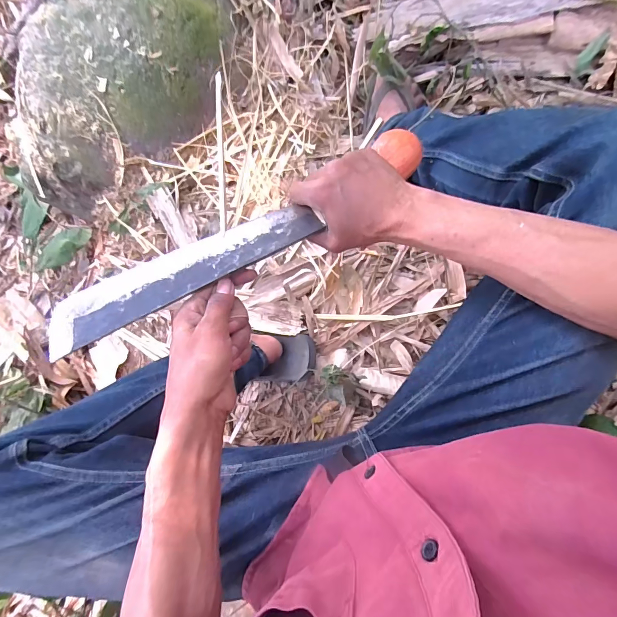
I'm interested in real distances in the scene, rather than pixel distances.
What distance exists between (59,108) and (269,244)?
2.092 feet

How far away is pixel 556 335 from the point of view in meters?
0.318

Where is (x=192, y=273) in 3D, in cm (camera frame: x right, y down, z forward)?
(-10.0, -3.0, 30.8)

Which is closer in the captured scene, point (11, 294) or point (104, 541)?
point (104, 541)

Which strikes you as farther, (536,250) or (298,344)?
(298,344)

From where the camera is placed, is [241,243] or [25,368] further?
[25,368]

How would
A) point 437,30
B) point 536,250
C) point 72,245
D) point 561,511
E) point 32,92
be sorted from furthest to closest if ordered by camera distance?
point 72,245
point 32,92
point 437,30
point 536,250
point 561,511

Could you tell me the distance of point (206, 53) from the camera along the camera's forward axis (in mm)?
666

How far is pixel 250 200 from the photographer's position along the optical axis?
69.6 centimetres

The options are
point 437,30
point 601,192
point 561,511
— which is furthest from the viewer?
point 437,30

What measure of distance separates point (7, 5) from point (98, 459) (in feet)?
5.902

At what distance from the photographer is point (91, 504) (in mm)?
320

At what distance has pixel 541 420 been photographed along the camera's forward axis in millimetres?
333

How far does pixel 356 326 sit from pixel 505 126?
0.347 m

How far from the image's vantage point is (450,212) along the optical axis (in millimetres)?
296

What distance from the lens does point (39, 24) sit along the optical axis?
0.676 m

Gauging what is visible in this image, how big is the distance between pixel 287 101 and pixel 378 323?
1.540ft

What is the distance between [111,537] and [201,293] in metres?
0.231

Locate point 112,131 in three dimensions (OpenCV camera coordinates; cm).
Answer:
(-37.9, -34.2, 69.3)

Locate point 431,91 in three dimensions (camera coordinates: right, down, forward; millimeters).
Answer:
(211, -374, 615)

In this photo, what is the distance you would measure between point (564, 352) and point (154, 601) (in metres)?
0.376

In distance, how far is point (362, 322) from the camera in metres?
0.618

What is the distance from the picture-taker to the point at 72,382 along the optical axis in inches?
32.87
